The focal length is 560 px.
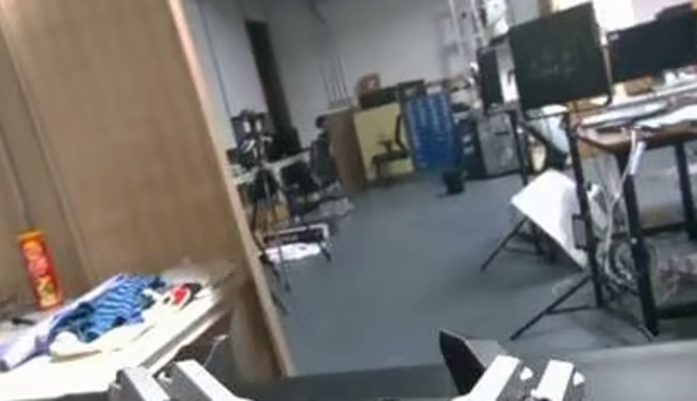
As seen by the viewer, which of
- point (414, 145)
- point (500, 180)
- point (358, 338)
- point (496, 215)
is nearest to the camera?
point (358, 338)

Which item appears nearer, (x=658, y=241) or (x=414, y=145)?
(x=658, y=241)

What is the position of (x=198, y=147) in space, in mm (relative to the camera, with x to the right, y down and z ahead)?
(-418, -146, 1533)

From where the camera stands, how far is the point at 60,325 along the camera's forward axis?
1009 mm

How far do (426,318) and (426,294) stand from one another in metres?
0.35

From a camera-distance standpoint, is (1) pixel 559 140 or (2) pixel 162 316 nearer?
(2) pixel 162 316

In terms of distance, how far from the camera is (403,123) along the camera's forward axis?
777.4 centimetres

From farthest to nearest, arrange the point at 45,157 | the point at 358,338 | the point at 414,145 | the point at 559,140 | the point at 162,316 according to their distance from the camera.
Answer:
the point at 414,145 → the point at 559,140 → the point at 358,338 → the point at 45,157 → the point at 162,316

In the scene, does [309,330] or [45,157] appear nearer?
[45,157]

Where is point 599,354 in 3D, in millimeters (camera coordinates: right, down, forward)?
(244, 150, 559)

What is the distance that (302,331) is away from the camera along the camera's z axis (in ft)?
10.34

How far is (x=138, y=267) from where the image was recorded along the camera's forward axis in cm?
158.2

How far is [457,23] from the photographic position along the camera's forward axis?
25.409ft

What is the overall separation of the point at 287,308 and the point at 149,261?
2.12m

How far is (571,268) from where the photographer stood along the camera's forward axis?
120.08 inches

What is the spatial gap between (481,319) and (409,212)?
9.417 ft

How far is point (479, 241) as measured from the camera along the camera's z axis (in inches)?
157.84

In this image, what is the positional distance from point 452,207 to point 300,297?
2088mm

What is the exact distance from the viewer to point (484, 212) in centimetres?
477.0

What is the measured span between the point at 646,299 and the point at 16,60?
223.5 cm

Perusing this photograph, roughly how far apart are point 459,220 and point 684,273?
2.29 metres

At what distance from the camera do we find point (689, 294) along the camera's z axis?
94.14 inches

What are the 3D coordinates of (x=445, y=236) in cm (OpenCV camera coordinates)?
(73.5, 27.6, 435.5)
